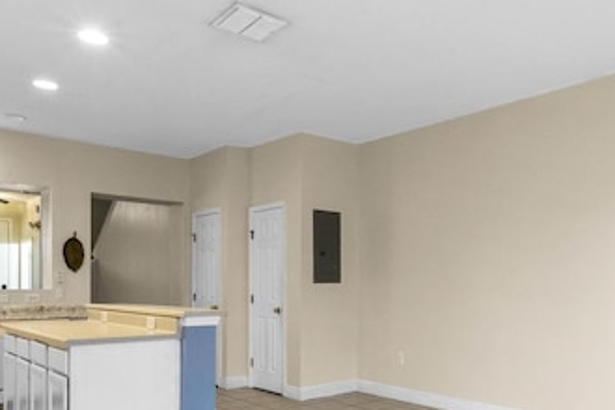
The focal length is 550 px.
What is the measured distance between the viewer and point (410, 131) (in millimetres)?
5681

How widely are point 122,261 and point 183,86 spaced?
4538 millimetres

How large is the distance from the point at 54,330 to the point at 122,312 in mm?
515

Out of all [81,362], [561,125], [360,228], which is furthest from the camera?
[360,228]

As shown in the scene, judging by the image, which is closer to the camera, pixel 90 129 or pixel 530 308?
pixel 530 308

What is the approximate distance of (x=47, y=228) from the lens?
20.7 ft

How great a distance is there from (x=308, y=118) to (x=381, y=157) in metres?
1.02

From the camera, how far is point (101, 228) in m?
8.71

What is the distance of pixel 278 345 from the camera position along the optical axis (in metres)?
5.92

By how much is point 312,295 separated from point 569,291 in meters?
2.64

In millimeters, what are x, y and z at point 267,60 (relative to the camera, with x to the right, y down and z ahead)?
(-253, -996, 4114)

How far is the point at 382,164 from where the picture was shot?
597 cm

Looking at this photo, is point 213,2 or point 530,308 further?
point 530,308

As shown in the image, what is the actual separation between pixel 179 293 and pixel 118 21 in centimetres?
419

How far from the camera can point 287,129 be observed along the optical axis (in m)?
5.83

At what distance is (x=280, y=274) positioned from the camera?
5995 mm

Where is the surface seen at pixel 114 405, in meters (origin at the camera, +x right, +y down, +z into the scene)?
(-1.10, 1.17, 3.21)

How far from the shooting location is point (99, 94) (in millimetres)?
4968

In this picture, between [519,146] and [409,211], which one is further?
[409,211]

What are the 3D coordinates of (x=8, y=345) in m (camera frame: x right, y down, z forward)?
(-2.19, 1.07, 4.29)

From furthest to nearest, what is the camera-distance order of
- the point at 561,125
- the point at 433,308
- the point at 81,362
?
the point at 433,308, the point at 561,125, the point at 81,362

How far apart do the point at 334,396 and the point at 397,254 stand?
1.65 m

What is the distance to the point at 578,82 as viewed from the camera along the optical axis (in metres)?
4.19
